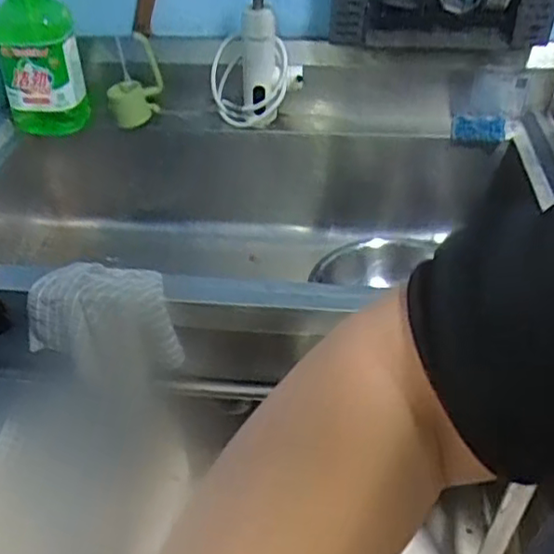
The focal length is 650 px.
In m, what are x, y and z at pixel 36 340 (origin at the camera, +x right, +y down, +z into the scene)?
(-0.337, 0.089, 0.887)

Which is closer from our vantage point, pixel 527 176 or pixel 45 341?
pixel 45 341

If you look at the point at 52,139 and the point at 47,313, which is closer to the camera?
the point at 47,313

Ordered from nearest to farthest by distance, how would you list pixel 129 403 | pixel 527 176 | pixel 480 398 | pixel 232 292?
pixel 480 398
pixel 232 292
pixel 129 403
pixel 527 176

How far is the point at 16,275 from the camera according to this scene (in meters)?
0.870

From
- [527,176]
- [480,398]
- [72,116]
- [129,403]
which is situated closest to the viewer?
[480,398]

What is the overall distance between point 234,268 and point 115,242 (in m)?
0.285

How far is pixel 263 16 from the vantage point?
4.484 feet

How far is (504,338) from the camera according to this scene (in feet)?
0.747

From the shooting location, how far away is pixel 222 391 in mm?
1029

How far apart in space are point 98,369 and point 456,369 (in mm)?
749

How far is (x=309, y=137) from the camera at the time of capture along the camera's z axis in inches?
51.44

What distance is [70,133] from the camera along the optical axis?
1364 mm

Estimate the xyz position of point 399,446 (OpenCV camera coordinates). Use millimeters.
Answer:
(46, 64, 247)

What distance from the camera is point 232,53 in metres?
1.412

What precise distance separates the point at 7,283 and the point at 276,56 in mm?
791

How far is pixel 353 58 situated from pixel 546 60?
1.125 ft

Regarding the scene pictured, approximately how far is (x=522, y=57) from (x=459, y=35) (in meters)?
0.160

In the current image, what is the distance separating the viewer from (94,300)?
0.836 meters

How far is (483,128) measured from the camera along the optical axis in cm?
130.4

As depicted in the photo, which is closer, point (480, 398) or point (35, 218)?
point (480, 398)

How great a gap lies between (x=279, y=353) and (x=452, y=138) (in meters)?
0.573

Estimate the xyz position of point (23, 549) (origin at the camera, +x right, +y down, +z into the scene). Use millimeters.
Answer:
(-334, 360, 823)
